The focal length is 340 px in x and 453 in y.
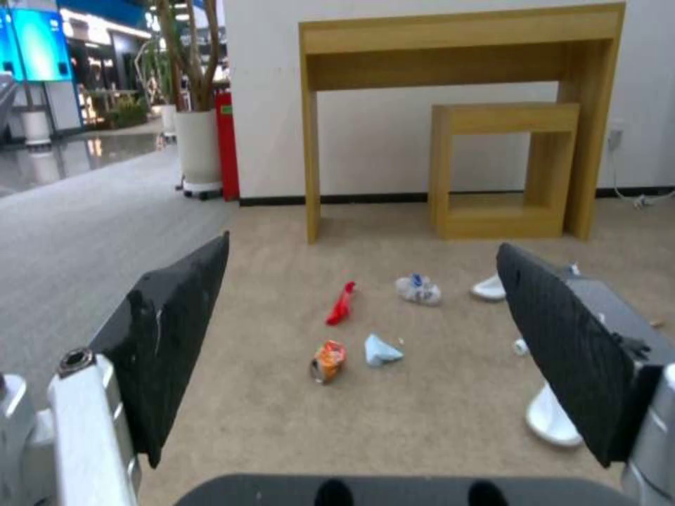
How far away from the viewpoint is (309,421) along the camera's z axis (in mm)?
772

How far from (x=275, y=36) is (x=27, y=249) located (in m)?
1.573

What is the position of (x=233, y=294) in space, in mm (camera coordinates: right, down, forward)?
(-393, 110, 1265)

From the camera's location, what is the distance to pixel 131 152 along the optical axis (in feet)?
14.917

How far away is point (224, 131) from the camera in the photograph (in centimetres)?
222.6

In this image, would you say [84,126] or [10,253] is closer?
[10,253]

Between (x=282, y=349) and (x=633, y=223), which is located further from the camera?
(x=633, y=223)

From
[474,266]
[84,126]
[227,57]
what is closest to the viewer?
[474,266]

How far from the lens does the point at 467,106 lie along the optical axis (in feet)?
5.034

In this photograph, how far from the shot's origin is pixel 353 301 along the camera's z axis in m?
1.194

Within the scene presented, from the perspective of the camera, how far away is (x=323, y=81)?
69.81 inches

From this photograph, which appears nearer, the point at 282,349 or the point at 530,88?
the point at 282,349

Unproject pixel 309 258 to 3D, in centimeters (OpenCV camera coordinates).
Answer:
(-12.9, 1.0, 151.6)

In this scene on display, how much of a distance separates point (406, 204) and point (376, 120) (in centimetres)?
42.7

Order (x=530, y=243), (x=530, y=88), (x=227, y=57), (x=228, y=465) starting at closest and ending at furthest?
(x=228, y=465) < (x=530, y=243) < (x=530, y=88) < (x=227, y=57)

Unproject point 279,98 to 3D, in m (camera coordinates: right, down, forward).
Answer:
(-0.358, -0.706, 2.049)

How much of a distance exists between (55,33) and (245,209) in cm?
639.5

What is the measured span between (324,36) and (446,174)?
71.2cm

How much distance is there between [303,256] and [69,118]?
6901 millimetres

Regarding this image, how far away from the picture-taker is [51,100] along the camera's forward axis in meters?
5.898

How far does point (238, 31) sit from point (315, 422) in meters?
1.816

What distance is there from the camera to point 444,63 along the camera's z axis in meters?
1.719

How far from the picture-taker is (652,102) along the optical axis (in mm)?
1983
